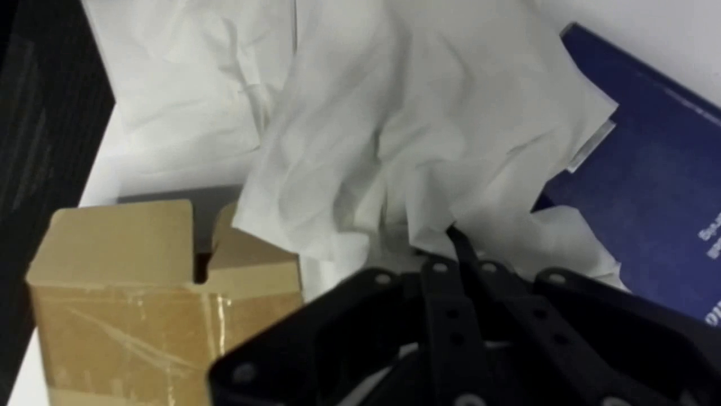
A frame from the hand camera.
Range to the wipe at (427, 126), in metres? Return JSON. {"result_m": 0.149}
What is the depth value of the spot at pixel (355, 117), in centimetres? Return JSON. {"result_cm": 14.8}
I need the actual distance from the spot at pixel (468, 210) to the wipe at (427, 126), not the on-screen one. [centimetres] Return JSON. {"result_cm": 3.4}
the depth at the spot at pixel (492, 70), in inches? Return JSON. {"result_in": 5.9}
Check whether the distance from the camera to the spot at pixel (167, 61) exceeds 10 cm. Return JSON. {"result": true}
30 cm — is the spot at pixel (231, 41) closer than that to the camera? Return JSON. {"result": true}
